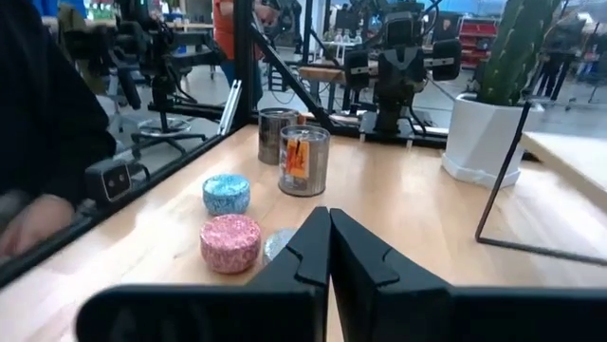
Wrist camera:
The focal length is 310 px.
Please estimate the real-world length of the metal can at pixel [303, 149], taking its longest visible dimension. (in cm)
11
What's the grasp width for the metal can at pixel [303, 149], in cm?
7
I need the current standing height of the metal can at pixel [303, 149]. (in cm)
9
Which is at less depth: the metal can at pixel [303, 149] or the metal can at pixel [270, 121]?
metal can at pixel [303, 149]
